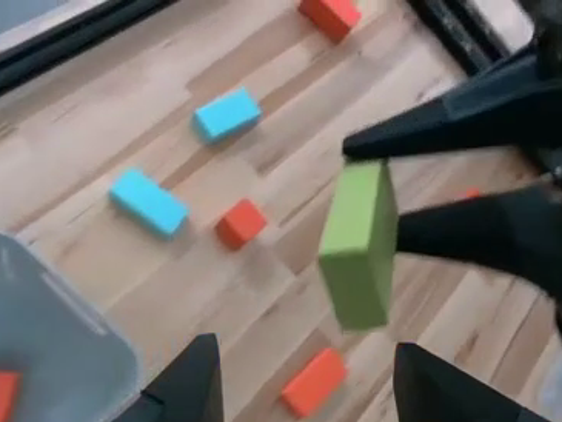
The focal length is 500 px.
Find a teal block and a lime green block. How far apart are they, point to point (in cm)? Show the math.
Teal block: at (137, 194), depth ≈ 41.0 cm
Lime green block: at (357, 248), depth ≈ 12.7 cm
Difference in the image plane ≈ 16.0 cm
Depth difference = 41.0 − 12.7 = 28.3 cm
Distance = √(difference in the image plane² + depth difference²) = √(16.0² + 28.3²) = 32.5 cm
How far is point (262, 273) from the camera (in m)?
0.456
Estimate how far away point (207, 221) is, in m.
0.446
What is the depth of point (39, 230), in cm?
38.6
